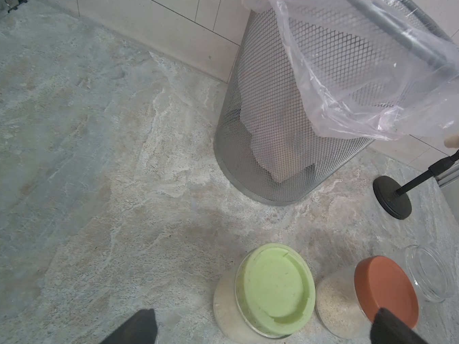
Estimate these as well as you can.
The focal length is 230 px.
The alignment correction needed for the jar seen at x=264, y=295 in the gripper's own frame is 0.1 cm right and 8.9 cm down.
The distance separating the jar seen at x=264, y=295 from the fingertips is 12.2 cm.
